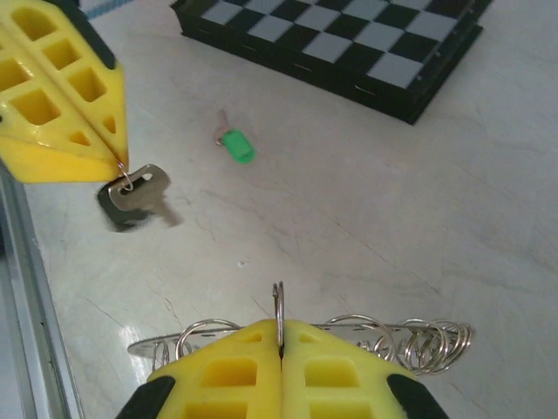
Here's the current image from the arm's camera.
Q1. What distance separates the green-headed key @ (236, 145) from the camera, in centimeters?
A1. 36.4

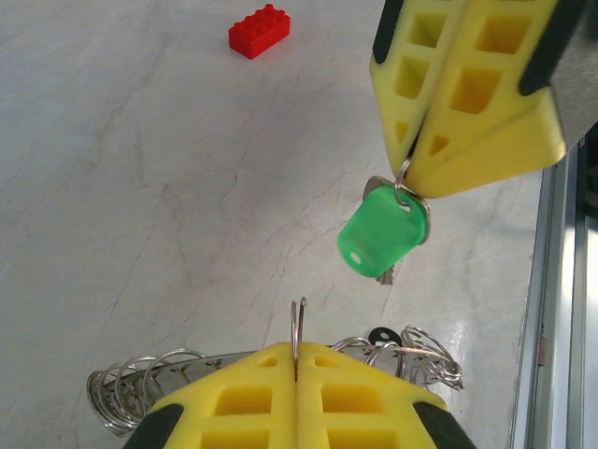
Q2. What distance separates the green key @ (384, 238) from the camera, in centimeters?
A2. 10.9

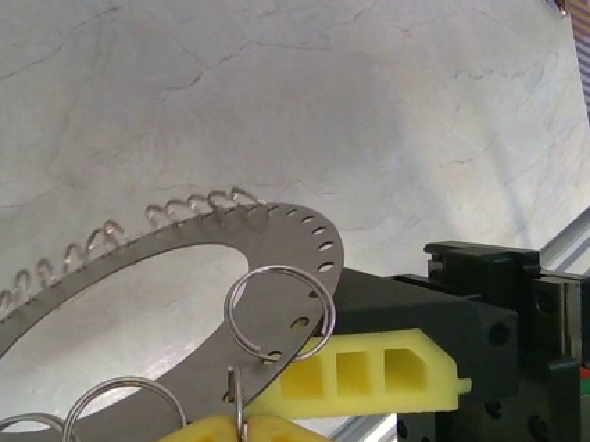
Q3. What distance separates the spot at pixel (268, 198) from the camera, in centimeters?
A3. 32.2

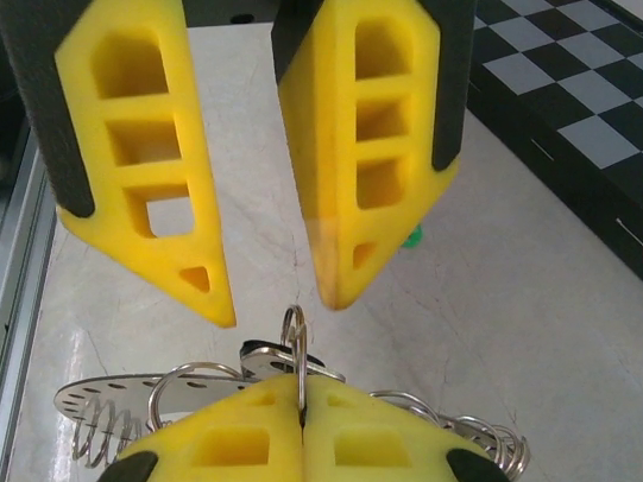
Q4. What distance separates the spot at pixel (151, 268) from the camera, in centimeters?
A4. 8.1

